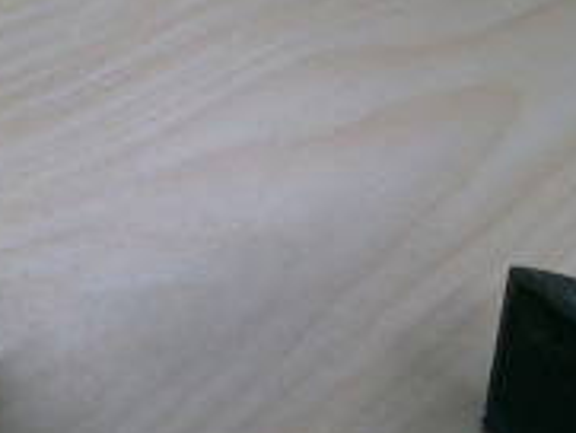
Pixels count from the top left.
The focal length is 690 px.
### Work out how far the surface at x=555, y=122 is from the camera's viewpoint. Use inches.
about 6 in

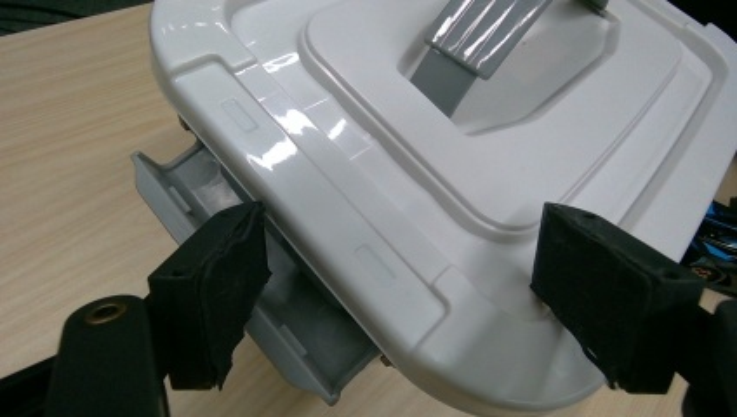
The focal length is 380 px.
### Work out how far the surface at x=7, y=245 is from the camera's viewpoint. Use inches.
about 8 in

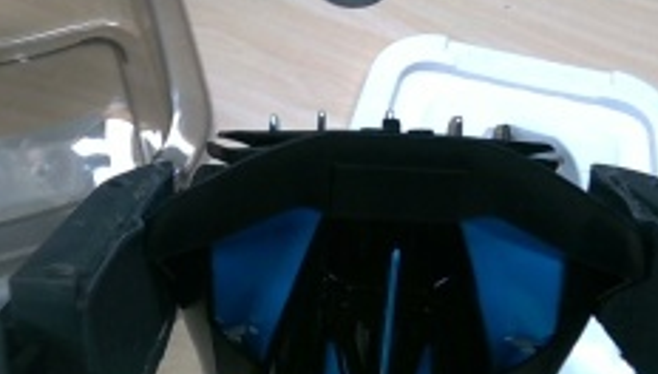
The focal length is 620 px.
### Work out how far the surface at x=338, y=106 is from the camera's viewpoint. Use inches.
about 13 in

